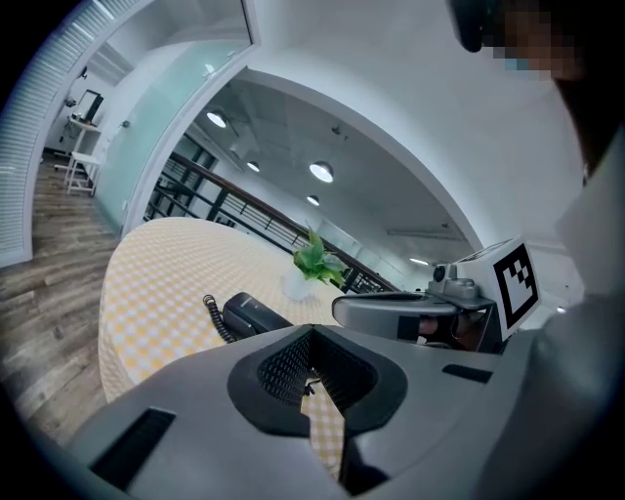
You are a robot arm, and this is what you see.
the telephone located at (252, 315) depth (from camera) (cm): 19.5
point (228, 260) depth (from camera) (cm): 41.4
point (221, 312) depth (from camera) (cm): 21.0
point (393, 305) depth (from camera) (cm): 10.1
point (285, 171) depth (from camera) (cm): 551.7
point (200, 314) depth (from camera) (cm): 18.9
